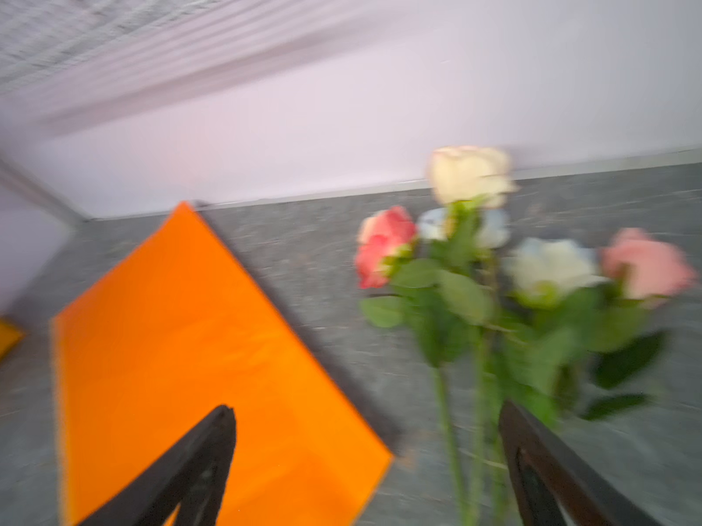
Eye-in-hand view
### The spot at (585, 67) — depth, in inches? Leave out the unit.
11.1

### Determine the additional camera distance of the spot at (429, 108) over the spot at (270, 446). Give it in inches. Leave out the unit.
2.3

### Depth to the spot at (180, 212), please. Give it in inches. Leave out the unit.
23.2

### Estimate the distance between the camera and the spot at (567, 390). Give it in inches. Leave out the unit.
8.7

### The spot at (219, 478) — depth, in inches? Leave out the unit.
3.6

### The spot at (400, 148) — depth, in inches? Leave out the unit.
15.8

